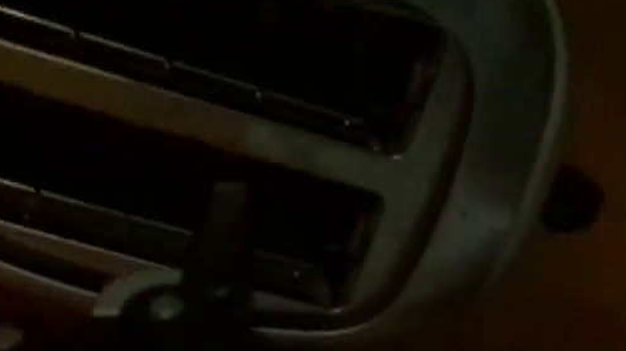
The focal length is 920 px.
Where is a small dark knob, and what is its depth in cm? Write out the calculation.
Location: (572, 201)
Edges: (562, 233), (585, 172)
Size in pixels = sqrt((585 - 562)^2 + (233 - 172)^2) = 65 px
Physical size ≈ 2.1 cm
Depth = focal length * physical size / size in pixels = 920 * 2.1 / 65 = 29.7 cm
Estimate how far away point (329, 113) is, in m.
0.258
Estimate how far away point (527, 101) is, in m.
0.254
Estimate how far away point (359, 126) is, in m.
0.258
